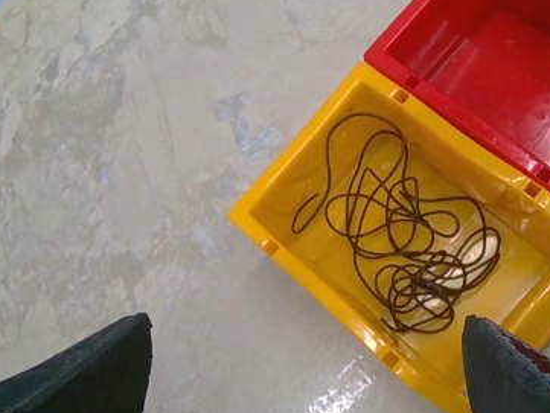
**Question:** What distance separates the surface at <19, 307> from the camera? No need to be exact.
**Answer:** About 18 in.

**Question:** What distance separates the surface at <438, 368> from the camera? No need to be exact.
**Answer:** About 14 in.

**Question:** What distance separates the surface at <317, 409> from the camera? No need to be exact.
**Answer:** About 15 in.

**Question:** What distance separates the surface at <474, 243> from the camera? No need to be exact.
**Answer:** About 14 in.

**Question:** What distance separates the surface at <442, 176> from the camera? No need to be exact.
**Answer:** About 15 in.

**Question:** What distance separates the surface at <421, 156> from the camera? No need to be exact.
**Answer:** About 15 in.

